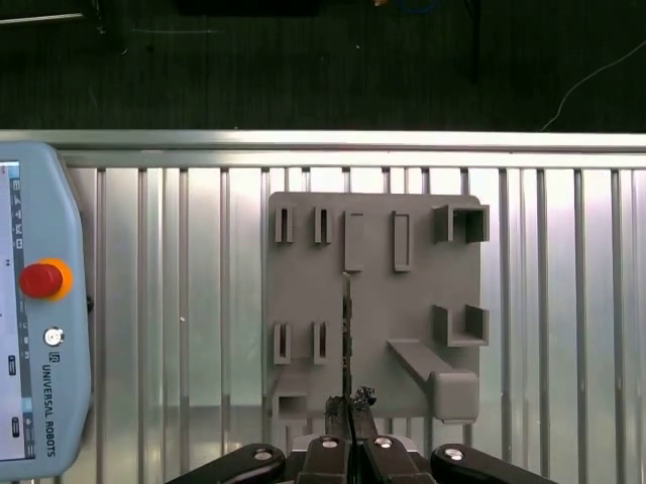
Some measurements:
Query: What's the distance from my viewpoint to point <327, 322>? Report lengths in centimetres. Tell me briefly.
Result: Around 37.9 cm.
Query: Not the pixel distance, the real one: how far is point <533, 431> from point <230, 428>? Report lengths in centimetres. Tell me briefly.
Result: Just about 30.0 cm.
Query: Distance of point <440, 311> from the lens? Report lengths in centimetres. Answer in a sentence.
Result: The depth is 36.8 cm.
